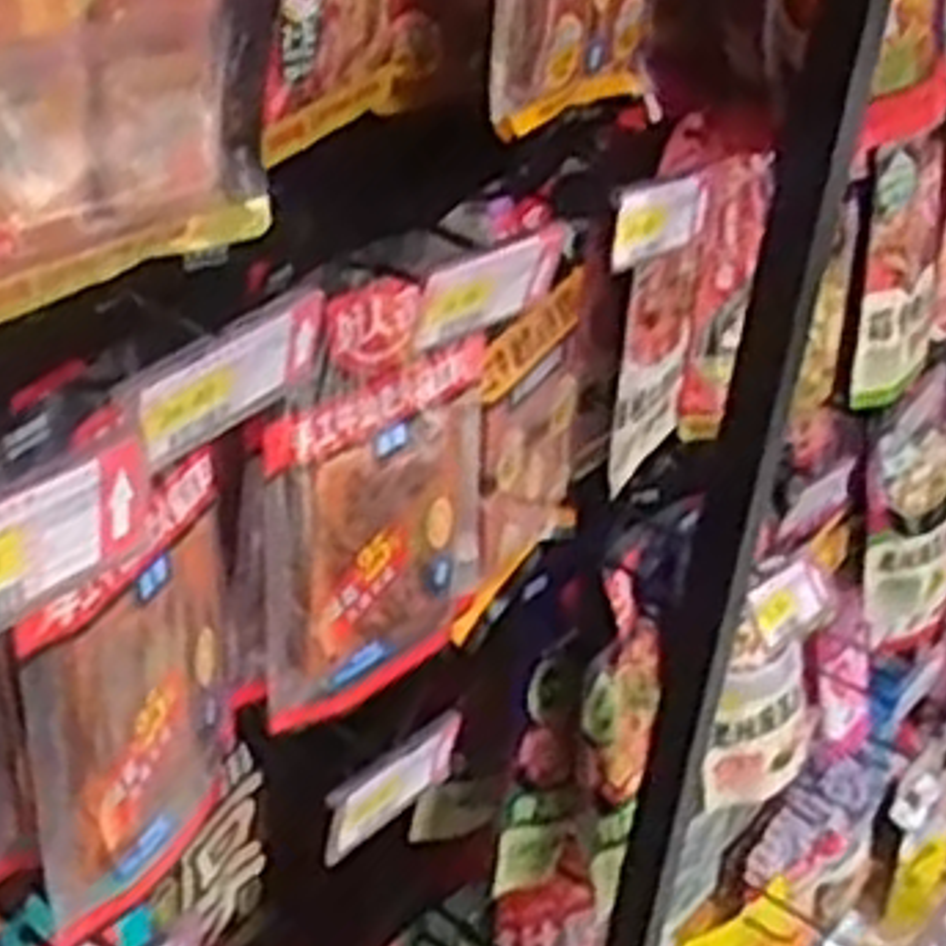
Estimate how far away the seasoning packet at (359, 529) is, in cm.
79.0
